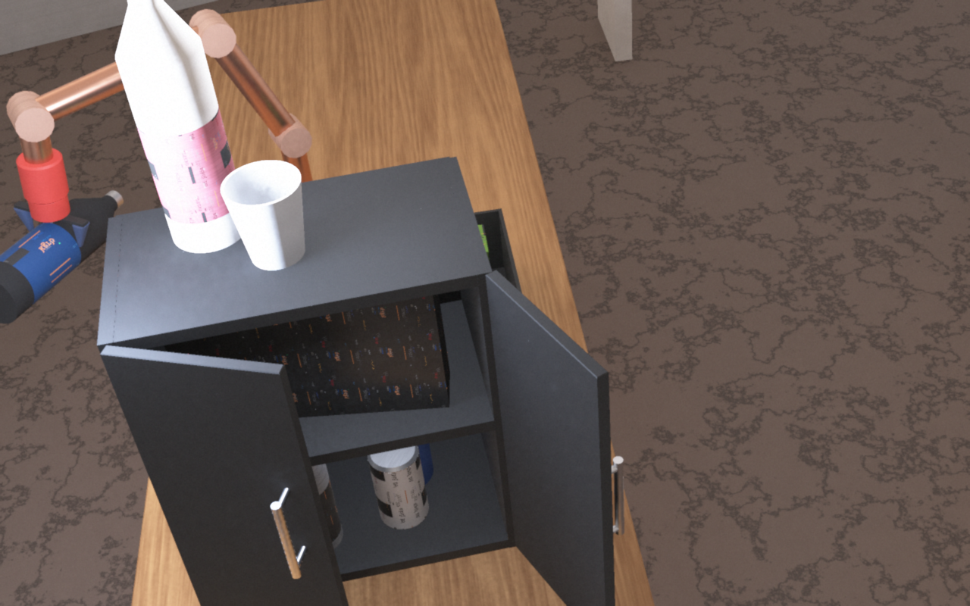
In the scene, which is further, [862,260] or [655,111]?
[655,111]

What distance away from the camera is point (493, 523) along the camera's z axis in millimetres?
1605

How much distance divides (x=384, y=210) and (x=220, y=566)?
1.555 feet

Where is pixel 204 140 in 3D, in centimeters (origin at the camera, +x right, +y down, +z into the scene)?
(-29.6, -17.2, 128.4)

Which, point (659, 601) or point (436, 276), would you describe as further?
point (659, 601)

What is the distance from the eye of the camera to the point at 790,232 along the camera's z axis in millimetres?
3105

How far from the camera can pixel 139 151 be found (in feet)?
12.06

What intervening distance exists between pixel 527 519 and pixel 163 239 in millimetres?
554

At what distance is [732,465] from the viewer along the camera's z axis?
253.2cm

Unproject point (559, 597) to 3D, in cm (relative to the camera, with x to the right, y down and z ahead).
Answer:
(9.4, 37.0, 152.3)

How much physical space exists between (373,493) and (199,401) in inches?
17.98

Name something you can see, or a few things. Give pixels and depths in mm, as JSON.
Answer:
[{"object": "can", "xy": [399, 487], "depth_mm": 1552}]

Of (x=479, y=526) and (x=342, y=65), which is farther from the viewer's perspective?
(x=342, y=65)

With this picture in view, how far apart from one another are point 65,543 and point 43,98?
3.658 feet

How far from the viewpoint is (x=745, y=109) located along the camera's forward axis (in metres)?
3.56

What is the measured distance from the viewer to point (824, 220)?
3.13 m

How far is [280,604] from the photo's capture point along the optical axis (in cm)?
148.3

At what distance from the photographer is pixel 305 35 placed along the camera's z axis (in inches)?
107.64
